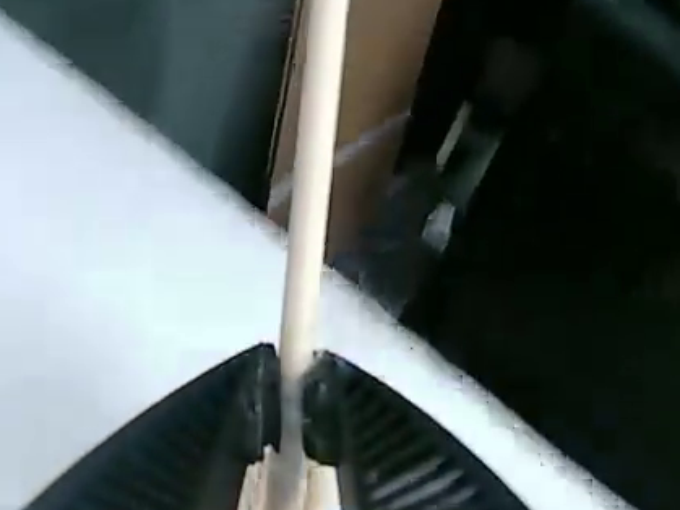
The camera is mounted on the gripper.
| point-to-point distance the spot at (200,418)–the chopstick at (320,99) (mm) | 63 |
| less depth (the chopstick at (320,99) vs the spot at (93,18)) | chopstick at (320,99) |
| the spot at (482,82) depth value (mm) | 1850 |
| the spot at (528,307) depth (from camera) (mm) | 649 |
| distance from camera to the spot at (200,418) (mm) | 113 |
| the spot at (477,501) z-depth (mm) | 96 |
| the spot at (138,359) compared to the spot at (391,504), nearer | spot at (391,504) |
| range the spot at (93,18) to the spot at (138,359) (mm) | 601 |
